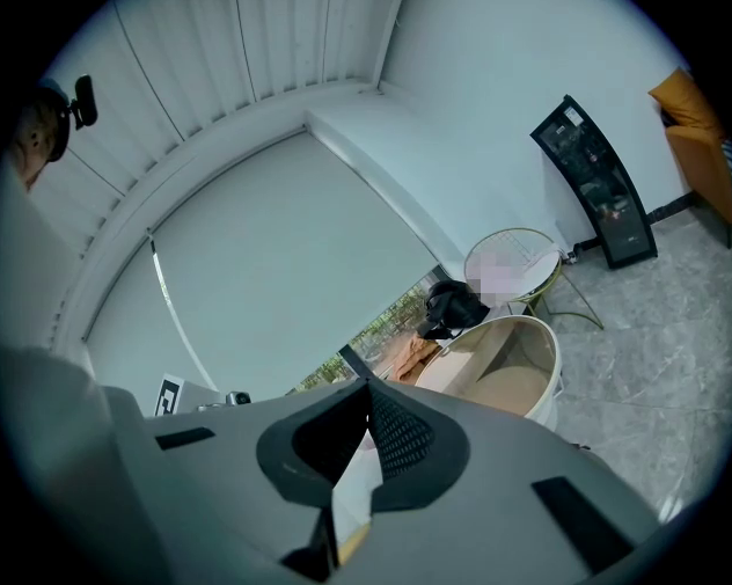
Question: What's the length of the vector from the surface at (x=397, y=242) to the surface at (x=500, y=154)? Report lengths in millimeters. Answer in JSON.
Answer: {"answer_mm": 1266}

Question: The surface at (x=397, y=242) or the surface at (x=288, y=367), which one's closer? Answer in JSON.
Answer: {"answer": "surface at (x=288, y=367)"}

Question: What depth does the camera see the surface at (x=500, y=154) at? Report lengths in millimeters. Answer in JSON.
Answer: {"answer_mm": 1034}

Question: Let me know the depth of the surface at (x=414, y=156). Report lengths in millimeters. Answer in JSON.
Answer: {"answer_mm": 1132}

